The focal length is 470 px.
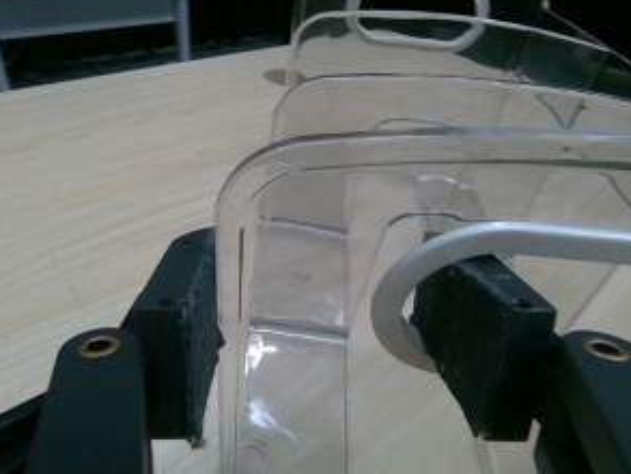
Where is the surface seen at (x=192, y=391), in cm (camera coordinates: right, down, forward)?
(-2.0, 2.4, 7.3)

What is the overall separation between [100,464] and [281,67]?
0.498 metres

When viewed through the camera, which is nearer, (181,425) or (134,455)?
(134,455)

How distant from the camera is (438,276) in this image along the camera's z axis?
0.302 ft

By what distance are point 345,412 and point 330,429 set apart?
1.1 centimetres

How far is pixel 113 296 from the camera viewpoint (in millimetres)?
229

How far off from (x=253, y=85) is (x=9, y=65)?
1.879m

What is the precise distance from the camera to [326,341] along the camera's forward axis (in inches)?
8.79

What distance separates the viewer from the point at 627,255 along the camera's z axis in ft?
0.276

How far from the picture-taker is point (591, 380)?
6.3 cm

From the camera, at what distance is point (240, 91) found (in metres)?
0.443

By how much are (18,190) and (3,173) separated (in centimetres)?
2.5

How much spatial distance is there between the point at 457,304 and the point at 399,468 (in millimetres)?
124

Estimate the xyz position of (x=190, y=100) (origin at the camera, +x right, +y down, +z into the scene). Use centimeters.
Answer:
(-11.4, -12.5, 41.7)

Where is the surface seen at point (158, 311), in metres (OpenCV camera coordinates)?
(-0.024, 0.011, 0.069)

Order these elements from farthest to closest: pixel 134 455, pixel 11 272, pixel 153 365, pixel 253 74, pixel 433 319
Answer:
pixel 253 74 → pixel 11 272 → pixel 433 319 → pixel 153 365 → pixel 134 455

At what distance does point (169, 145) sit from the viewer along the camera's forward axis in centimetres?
35.0

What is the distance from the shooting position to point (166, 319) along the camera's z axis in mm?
69

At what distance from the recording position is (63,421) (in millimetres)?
51

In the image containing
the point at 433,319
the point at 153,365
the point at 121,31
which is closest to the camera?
the point at 153,365

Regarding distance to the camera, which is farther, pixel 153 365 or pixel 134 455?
pixel 153 365

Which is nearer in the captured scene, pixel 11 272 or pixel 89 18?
pixel 11 272

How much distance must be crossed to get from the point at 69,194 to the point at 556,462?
0.298 meters
